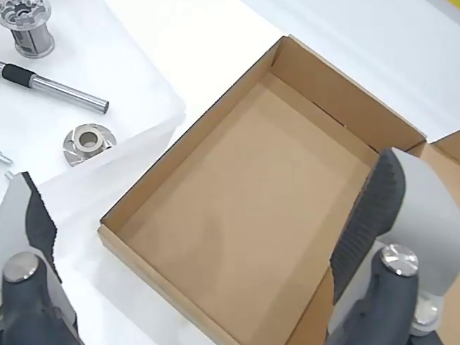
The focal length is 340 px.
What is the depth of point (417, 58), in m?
1.28
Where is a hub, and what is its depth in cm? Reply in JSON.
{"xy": [28, 25], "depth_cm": 35.9}
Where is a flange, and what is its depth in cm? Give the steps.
Location: (87, 140)
Edges: (63, 153), (108, 129)
Size in the image = sqrt((108 - 63)**2 + (153 - 129)**2) = 51 px
Actual size ~ 4.9 cm
Depth = focal length * actual size / size in the image = 340 * 4.9 / 51 = 32.7 cm
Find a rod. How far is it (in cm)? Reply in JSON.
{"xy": [12, 73], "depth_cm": 36.5}
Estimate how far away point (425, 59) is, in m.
1.29
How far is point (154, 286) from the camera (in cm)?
28.9
